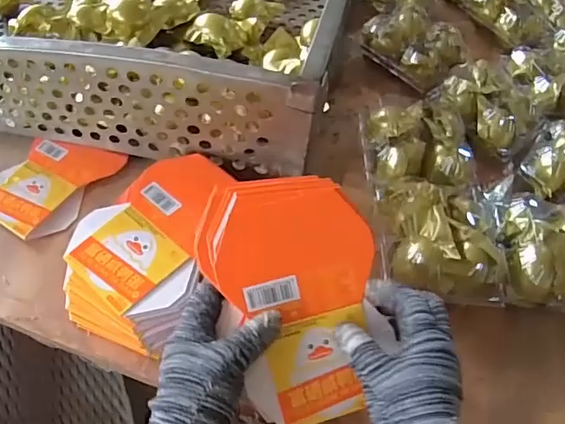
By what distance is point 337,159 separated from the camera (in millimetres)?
592

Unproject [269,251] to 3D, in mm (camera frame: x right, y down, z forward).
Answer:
(-10, 29, 390)

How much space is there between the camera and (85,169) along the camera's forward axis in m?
0.54

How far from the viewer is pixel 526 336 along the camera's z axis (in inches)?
18.80

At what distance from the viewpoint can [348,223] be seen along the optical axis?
1.341 feet

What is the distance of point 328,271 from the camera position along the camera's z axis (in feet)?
1.30

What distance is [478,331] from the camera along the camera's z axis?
1.577 feet

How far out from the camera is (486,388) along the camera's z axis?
44.3cm

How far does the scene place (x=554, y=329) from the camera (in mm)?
486

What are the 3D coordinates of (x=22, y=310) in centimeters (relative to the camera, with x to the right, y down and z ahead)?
(-23.5, 8.4, 44.0)

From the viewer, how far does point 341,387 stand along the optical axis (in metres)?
0.39

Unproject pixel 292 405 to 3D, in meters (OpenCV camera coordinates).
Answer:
(0.009, 0.140, 0.376)
